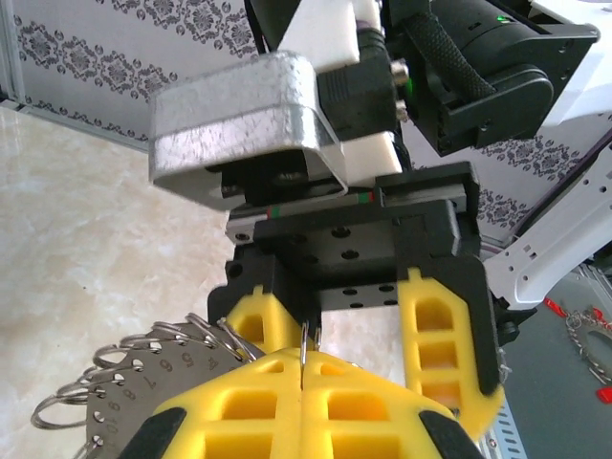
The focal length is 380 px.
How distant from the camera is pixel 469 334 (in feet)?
0.359

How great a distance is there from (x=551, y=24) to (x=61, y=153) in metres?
0.604

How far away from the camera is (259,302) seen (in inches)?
5.20

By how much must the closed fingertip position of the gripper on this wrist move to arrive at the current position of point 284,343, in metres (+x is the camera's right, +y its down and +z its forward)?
(-0.006, 0.004, 0.037)

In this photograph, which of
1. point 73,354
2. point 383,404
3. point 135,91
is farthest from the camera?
point 135,91

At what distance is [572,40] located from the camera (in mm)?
170

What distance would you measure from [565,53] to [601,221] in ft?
0.871

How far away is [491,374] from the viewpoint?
0.344 ft

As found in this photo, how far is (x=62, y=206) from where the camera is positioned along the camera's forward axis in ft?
1.605

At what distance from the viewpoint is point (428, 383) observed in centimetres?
11.0

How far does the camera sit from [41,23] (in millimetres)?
580

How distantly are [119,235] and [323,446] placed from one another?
49.8 cm

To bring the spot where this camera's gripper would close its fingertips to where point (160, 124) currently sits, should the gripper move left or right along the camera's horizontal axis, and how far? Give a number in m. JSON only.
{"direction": "left", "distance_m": 0.034}

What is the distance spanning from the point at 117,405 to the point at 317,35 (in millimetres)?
120

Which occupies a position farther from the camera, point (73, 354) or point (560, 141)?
point (560, 141)

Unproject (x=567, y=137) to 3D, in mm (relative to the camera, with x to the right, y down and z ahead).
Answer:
(480, -171, 667)

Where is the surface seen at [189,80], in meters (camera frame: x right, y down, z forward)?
(-0.026, -0.036, 0.088)

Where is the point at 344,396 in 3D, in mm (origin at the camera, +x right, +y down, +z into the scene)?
(9, 31, 72)

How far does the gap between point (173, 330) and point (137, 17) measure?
2.031 ft

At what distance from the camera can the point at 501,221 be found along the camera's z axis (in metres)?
0.797

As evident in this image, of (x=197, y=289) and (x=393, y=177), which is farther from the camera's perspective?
(x=197, y=289)

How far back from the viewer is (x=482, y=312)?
10.9 cm

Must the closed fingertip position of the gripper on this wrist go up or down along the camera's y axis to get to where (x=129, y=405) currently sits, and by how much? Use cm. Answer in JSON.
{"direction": "down", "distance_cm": 1.9}

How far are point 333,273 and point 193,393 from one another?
0.098 meters

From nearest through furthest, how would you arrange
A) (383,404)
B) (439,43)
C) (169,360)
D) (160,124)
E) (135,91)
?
(383,404)
(160,124)
(169,360)
(439,43)
(135,91)

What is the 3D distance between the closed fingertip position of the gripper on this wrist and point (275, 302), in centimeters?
4.0

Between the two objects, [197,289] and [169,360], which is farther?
[197,289]
